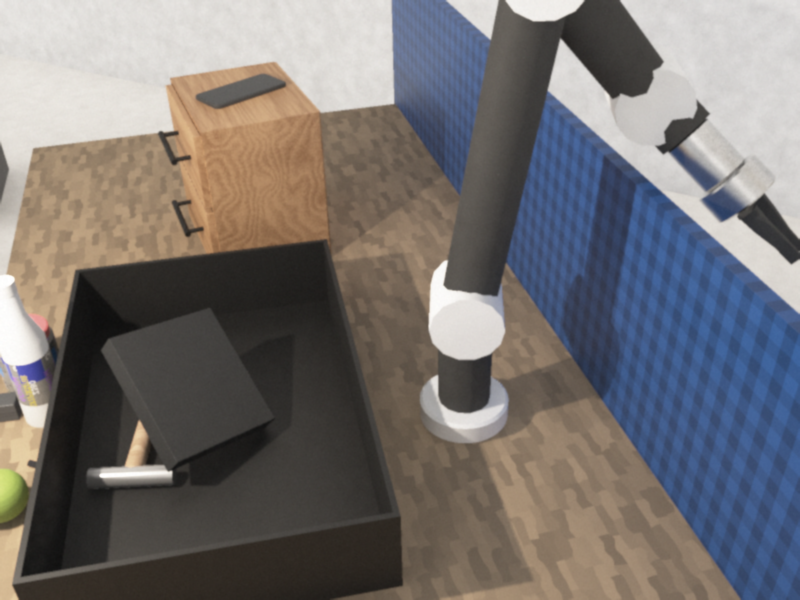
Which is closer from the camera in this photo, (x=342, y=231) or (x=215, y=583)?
(x=215, y=583)

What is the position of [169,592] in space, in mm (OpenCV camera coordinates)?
(-247, 313, 909)

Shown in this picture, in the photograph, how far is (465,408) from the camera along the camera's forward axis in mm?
1166

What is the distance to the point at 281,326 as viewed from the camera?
1399 millimetres

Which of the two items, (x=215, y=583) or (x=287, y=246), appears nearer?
(x=215, y=583)

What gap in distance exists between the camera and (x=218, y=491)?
1.106 meters

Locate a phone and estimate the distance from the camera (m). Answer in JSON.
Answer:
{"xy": [240, 91], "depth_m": 1.472}

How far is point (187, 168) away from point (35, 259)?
34.5 cm

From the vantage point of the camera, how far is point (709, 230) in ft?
10.234

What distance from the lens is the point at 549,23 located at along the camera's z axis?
0.865 meters

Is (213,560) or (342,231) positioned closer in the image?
(213,560)

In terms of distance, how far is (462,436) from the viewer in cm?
116.0

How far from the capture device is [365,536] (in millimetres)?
922

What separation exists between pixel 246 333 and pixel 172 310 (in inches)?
5.27

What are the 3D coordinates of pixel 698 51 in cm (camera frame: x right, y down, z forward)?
(107.1, -89.2, 304.4)

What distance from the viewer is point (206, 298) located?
4.618ft

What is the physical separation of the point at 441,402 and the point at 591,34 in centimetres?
53.1

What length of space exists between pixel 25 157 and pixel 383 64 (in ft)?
5.378
